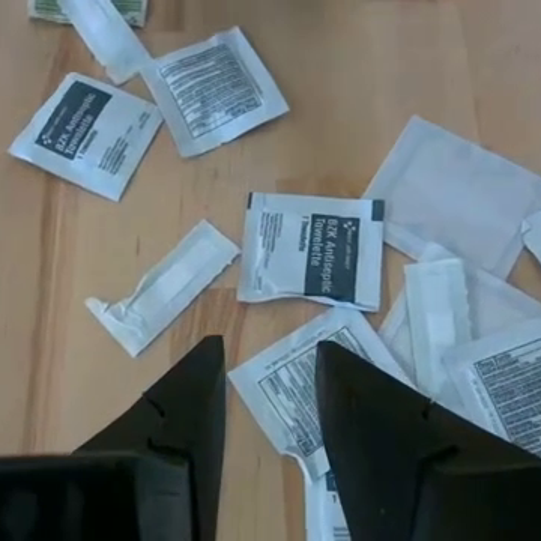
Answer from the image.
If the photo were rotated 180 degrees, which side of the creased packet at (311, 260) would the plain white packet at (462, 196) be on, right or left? Left.
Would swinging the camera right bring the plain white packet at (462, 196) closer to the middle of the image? Yes.
